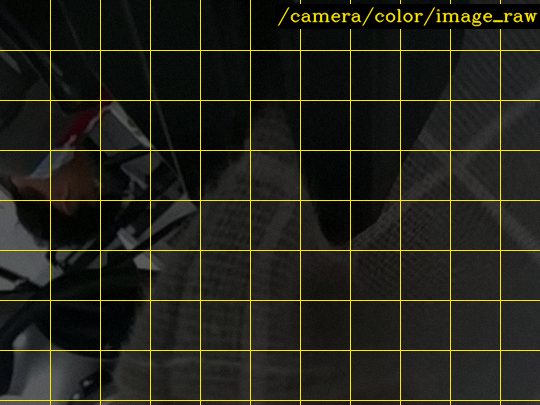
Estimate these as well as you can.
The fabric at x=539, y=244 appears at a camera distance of 11.1 centimetres.
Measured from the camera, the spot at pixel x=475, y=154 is 10.0 centimetres away.
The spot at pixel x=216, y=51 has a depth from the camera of 6.4 centimetres.
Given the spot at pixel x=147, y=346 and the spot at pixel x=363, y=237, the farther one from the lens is the spot at pixel x=363, y=237.
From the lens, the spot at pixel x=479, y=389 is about 11.3 centimetres away.
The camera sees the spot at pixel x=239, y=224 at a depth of 6.8 centimetres.
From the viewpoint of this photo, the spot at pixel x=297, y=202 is 6.9 centimetres away.
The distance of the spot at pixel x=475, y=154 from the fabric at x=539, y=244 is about 2.2 centimetres.
